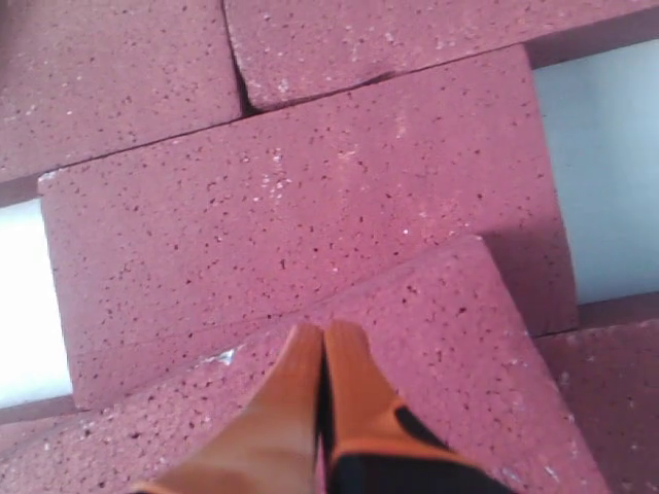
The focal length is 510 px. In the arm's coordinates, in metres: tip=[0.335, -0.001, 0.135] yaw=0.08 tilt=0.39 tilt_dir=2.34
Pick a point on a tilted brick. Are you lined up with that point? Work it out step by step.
Tilted brick: pixel (434, 350)
Where the gripper would land: (362, 312)
Error right in the image ≈ 0.024 m
Error up in the image ≈ -0.011 m
Image right, in the arm's axes = (cos(yaw), sin(yaw)) = (cos(0.08), sin(0.08)) = (0.997, 0.080)
Image up, in the arm's axes = (-sin(yaw), cos(yaw)) = (-0.080, 0.997)
Move = error right * image right + error up * image up = 0.024 * (0.997, 0.080) + (-0.011) * (-0.080, 0.997) = (0.025, -0.009) m
Goal = tip + move = (0.335, -0.001) + (0.025, -0.009) = (0.360, -0.010) m
Length of the move = sqrt(0.025^2 + (-0.009)^2) = 0.027 m
Lined up (within 0.02 m)? 0.027 >= 0.02, so no
